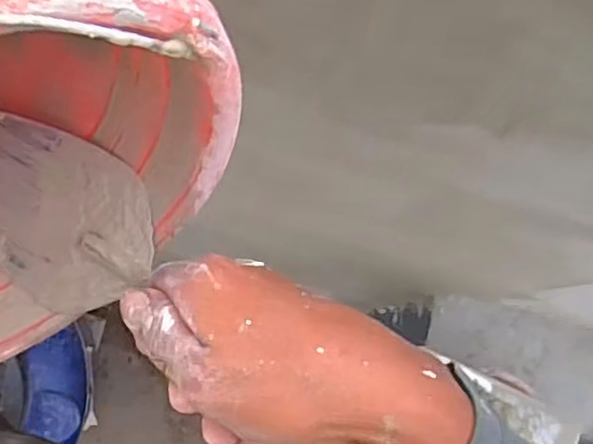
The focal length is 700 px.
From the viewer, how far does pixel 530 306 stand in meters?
1.37

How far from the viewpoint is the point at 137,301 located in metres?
0.31

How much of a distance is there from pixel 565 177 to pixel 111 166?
49.6cm

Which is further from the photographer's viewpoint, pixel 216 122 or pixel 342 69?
pixel 342 69

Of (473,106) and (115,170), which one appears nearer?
(115,170)

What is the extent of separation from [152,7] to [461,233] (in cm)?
80.3

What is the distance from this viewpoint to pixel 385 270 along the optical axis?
1.18m

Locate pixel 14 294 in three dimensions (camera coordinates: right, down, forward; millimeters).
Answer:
(-158, 40, 376)

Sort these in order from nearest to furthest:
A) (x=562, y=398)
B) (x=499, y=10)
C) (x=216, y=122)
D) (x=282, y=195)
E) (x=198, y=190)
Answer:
(x=216, y=122)
(x=198, y=190)
(x=499, y=10)
(x=282, y=195)
(x=562, y=398)

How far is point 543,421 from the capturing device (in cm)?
122.0

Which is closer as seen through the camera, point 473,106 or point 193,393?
point 193,393

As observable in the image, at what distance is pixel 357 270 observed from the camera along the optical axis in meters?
1.20

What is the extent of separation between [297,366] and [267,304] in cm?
2.9

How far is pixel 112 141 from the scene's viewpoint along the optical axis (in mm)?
372

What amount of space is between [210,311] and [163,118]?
11.4 cm

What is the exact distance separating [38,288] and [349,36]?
0.960ft

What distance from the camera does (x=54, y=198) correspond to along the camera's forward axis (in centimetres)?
37.4

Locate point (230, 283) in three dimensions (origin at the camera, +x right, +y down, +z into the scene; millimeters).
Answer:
(-27, 25, 282)

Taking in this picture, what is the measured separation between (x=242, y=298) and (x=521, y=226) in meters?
0.69

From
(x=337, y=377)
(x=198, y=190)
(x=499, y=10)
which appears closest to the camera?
(x=337, y=377)

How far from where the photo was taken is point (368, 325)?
0.28m

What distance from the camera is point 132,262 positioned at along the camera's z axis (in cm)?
36.8

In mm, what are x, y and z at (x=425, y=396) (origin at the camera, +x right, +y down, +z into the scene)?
(47, 65, 262)
